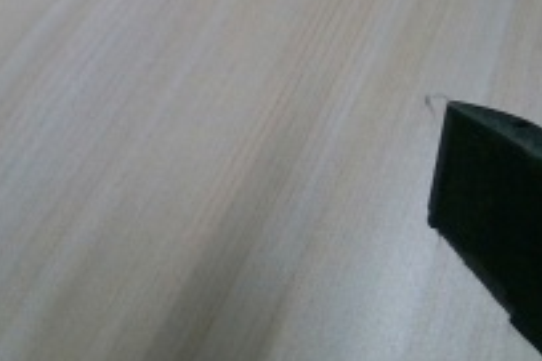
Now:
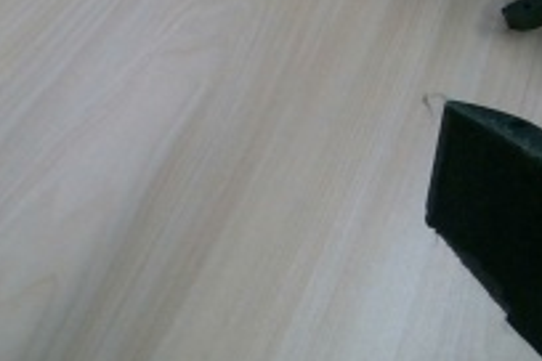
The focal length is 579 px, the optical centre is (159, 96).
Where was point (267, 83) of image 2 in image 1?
out of view
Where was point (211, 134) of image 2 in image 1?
[103, 33]
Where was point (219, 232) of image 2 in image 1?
[100, 185]
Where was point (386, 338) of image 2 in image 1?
[374, 360]
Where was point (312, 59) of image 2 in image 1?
out of view
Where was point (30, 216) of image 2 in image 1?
out of view
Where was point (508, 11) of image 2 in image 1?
out of view
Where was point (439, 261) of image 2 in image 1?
hidden
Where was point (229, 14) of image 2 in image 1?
out of view
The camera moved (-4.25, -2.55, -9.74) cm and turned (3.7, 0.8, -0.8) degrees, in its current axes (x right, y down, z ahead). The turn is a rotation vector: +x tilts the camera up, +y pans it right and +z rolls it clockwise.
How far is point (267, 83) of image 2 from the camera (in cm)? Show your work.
In image 1: out of view, so can't triangulate
Estimated depth ≈ 28.6 cm
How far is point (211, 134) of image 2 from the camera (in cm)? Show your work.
In image 1: (103, 33)
Lens distortion: small
With the camera's turn undone = (103, 33) rotated by (-3.7, -0.8, 0.8) degrees = (96, 70)
Disparity in x = 96 − 211 = -115 px
Pixels from centre = 96 − 159 = -63 px
Depth = (focal length × move right − pixels from centre × move ahead) / disparity = (579 × (-4.25) − (-63) × (-9.74)) / (-115) = (-2460.75 − 613.62) / (-115) = -3074.37 / (-115) = 26.7 cm
